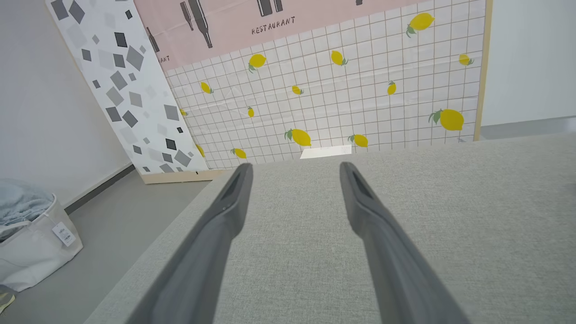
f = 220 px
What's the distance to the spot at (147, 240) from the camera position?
95 centimetres
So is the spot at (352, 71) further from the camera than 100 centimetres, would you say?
no
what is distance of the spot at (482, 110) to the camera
76 centimetres
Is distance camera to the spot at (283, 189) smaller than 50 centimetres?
yes
